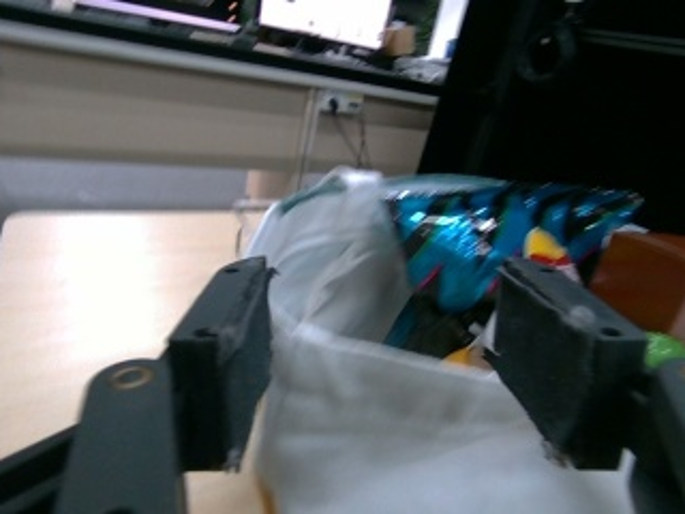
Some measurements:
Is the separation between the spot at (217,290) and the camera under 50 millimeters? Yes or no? no
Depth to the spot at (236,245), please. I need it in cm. 57.6 centimeters
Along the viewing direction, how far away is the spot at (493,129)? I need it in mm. 1469 millimeters
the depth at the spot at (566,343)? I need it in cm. 7.9 centimeters
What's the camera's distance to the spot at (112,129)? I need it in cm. 150.8 centimeters
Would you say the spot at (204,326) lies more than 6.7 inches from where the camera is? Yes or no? no
